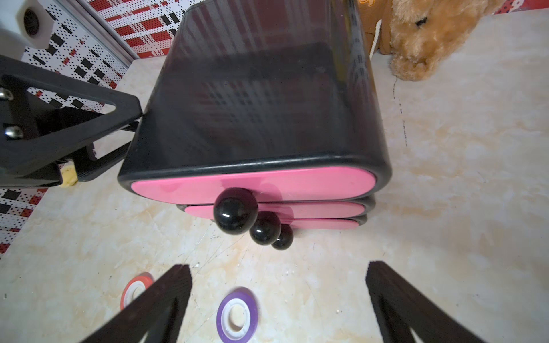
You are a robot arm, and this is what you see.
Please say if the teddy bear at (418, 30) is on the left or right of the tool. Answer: right
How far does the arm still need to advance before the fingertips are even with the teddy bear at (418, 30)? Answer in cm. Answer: about 26.3 centimetres
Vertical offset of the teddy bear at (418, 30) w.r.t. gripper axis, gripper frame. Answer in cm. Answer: up by 13.0 centimetres
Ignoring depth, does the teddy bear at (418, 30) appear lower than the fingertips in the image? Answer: no
